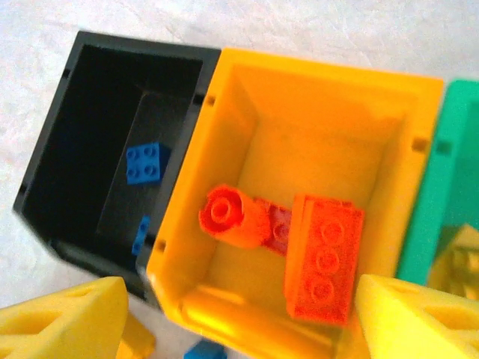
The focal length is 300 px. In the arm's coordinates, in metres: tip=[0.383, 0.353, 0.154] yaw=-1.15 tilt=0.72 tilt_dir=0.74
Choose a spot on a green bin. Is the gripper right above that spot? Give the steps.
Green bin: pixel (441, 172)
Spot straight below the gripper: (281, 268)
Offset right in the image: about 0.081 m
Offset up in the image: about 0.046 m
Image right, in the arm's axes = (cos(yaw), sin(yaw)) = (cos(-1.15), sin(-1.15)) = (0.408, -0.913)
Image up, in the arm's axes = (-sin(yaw), cos(yaw)) = (0.913, 0.408)
Move = offset right * image right + offset up * image up = 0.081 * (0.408, -0.913) + 0.046 * (0.913, 0.408) = (0.075, -0.055) m
Goal = tip + move = (0.383, 0.353) + (0.075, -0.055) = (0.458, 0.298) m
Distance to move = sqrt(0.075^2 + (-0.055)^2) = 0.093 m
Lined up (within 0.02 m)? 0.093 >= 0.02, so no
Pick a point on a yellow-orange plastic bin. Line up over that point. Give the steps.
Yellow-orange plastic bin: pixel (329, 71)
Spot straight below the gripper: (281, 268)
Offset right in the image: about 0.036 m
Offset up in the image: about 0.104 m
Image right, in the arm's axes = (cos(yaw), sin(yaw)) = (cos(-1.15), sin(-1.15)) = (0.408, -0.913)
Image up, in the arm's axes = (-sin(yaw), cos(yaw)) = (0.913, 0.408)
Move = offset right * image right + offset up * image up = 0.036 * (0.408, -0.913) + 0.104 * (0.913, 0.408) = (0.110, 0.010) m
Goal = tip + move = (0.383, 0.353) + (0.110, 0.010) = (0.493, 0.363) m
Distance to move = sqrt(0.110^2 + 0.010^2) = 0.110 m
Lined up before moving (within 0.02 m)? 0.110 >= 0.02, so no
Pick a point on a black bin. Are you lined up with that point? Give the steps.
Black bin: pixel (142, 46)
Spot straight below the gripper: (281, 268)
Offset right in the image: about -0.082 m
Offset up in the image: about 0.145 m
Image right, in the arm's axes = (cos(yaw), sin(yaw)) = (cos(-1.15), sin(-1.15)) = (0.408, -0.913)
Image up, in the arm's axes = (-sin(yaw), cos(yaw)) = (0.913, 0.408)
Move = offset right * image right + offset up * image up = -0.082 * (0.408, -0.913) + 0.145 * (0.913, 0.408) = (0.099, 0.134) m
Goal = tip + move = (0.383, 0.353) + (0.099, 0.134) = (0.482, 0.487) m
Distance to move = sqrt(0.099^2 + 0.134^2) = 0.167 m
Lined up (within 0.02 m)? 0.167 >= 0.02, so no
